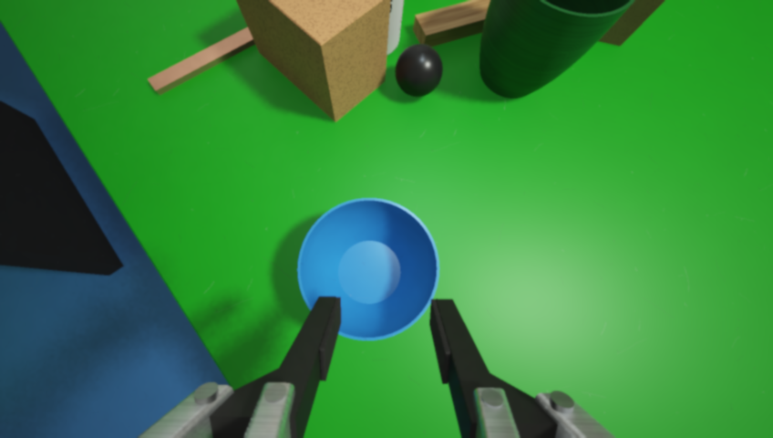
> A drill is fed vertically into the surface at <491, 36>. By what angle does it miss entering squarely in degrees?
83 degrees
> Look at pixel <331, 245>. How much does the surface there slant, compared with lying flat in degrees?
60 degrees
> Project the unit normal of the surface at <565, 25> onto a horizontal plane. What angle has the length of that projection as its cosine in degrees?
0 degrees
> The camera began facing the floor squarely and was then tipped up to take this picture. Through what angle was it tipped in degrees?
16 degrees
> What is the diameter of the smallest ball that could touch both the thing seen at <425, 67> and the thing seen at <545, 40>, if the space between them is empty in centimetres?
3.8 centimeters
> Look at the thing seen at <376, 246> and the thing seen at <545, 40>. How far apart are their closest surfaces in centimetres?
15.2 centimeters
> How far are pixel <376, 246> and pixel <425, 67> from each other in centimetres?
15.5 centimeters
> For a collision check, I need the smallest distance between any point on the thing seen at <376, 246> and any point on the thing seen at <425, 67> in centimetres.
11.6 centimeters
